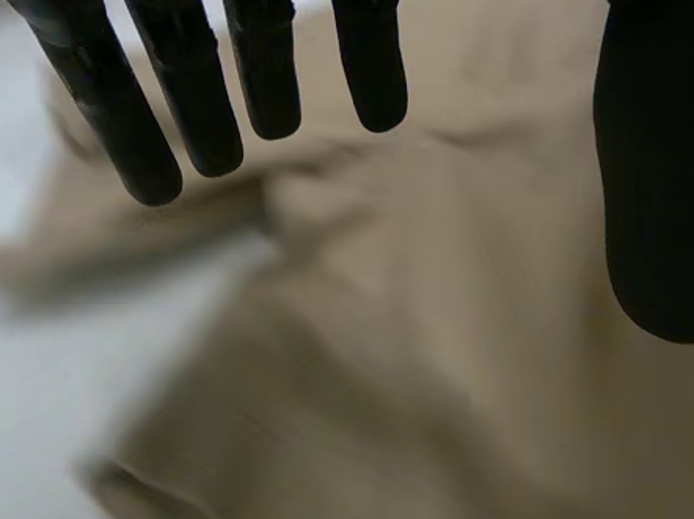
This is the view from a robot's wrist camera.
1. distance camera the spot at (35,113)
44.6 centimetres
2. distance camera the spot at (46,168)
39.1 centimetres
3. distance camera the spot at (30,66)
51.7 centimetres
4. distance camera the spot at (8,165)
39.9 centimetres
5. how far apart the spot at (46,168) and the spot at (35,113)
8.0 centimetres
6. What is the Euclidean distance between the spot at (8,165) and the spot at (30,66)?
15.9 centimetres
